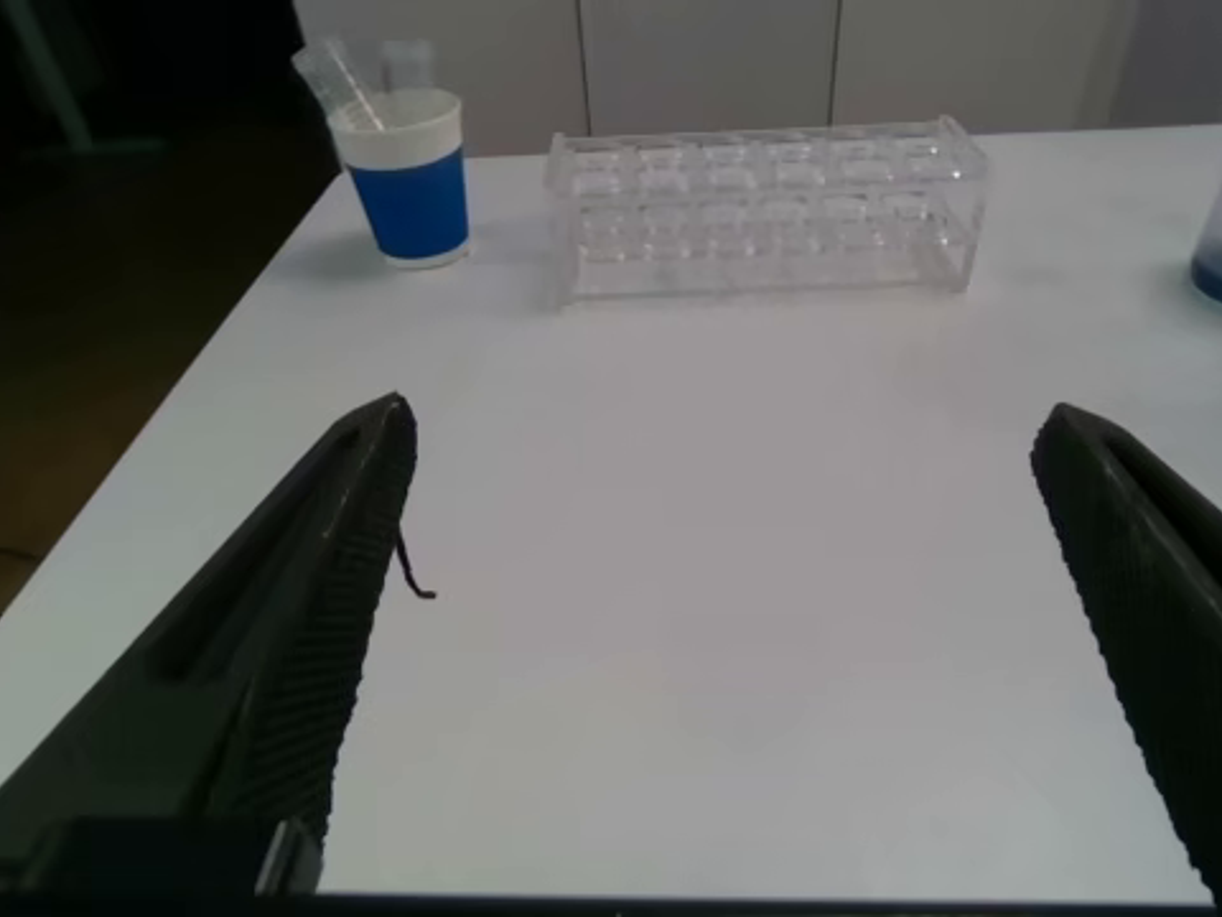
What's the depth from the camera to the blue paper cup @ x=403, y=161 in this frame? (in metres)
0.473
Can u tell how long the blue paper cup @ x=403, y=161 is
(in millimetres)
104
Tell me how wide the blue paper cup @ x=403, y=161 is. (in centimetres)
6.3
